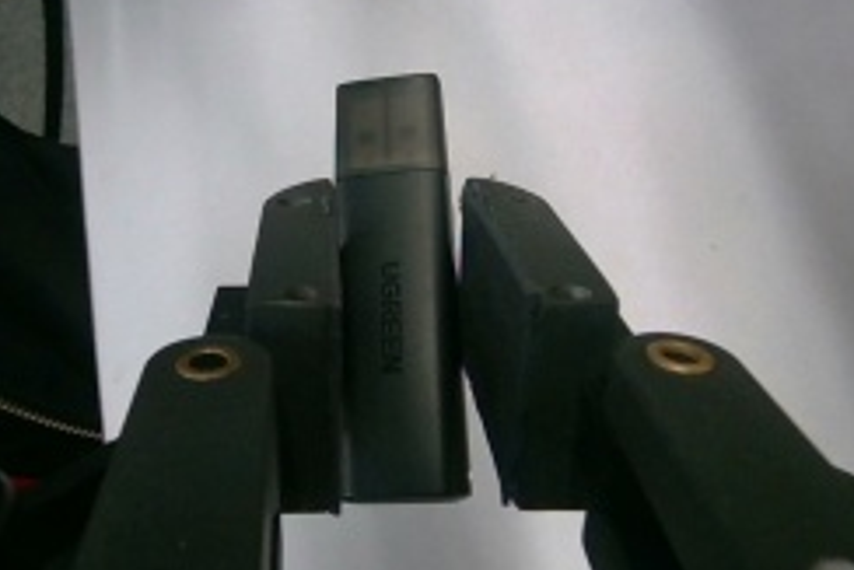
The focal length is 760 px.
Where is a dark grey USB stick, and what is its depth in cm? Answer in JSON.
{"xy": [404, 403], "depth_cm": 8.7}
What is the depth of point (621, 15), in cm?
22.8
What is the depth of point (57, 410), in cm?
26.1
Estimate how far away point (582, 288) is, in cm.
7.7
